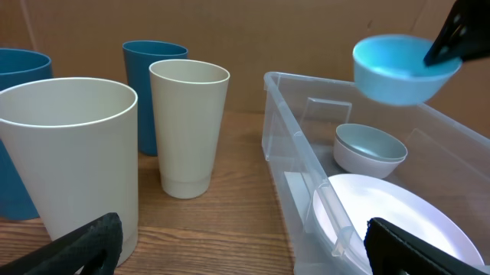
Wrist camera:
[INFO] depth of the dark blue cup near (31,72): 213 mm.
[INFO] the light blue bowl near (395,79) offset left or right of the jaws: 176 mm to the right.
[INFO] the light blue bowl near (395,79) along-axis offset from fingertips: 220 mm.
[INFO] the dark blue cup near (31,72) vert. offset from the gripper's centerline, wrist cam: 29 mm up.
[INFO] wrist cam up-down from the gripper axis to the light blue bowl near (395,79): 7 mm up.
